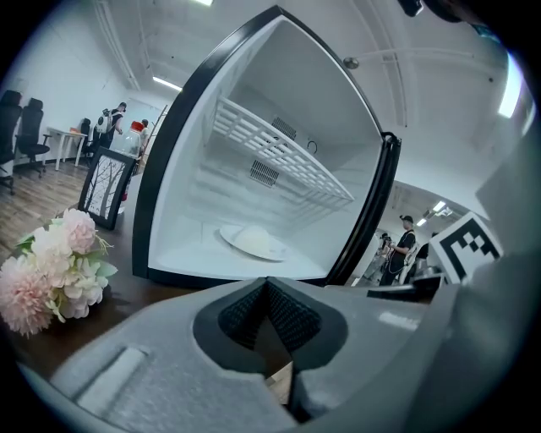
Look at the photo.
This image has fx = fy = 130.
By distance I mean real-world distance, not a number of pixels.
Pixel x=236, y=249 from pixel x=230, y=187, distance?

Around 17.6 centimeters

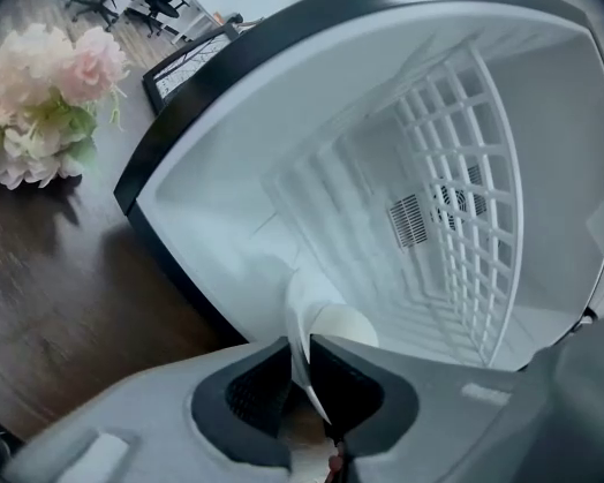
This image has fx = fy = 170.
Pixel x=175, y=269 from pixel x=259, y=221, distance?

Around 10.4 centimeters

